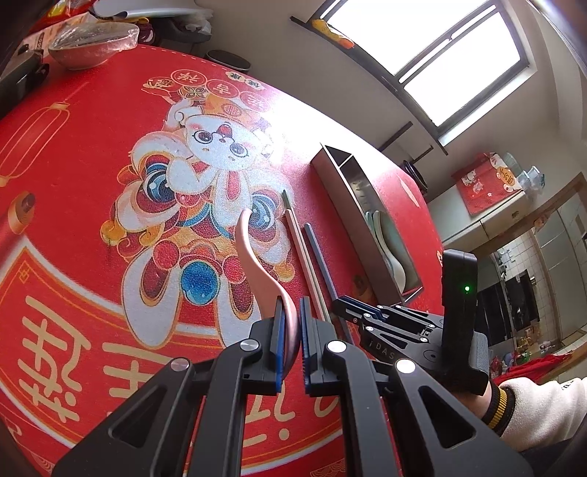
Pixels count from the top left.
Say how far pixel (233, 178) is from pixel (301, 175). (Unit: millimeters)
Estimated: 120 millimeters.
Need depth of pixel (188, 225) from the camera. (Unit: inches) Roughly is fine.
8 inches from the camera.
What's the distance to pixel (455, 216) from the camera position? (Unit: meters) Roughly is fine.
Pixel (455, 216) sits about 1.56 meters away.
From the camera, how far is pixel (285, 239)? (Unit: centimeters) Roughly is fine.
Around 26 centimeters.
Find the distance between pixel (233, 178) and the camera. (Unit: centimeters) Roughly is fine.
25 centimeters.
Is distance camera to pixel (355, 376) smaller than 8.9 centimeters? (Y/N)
Y
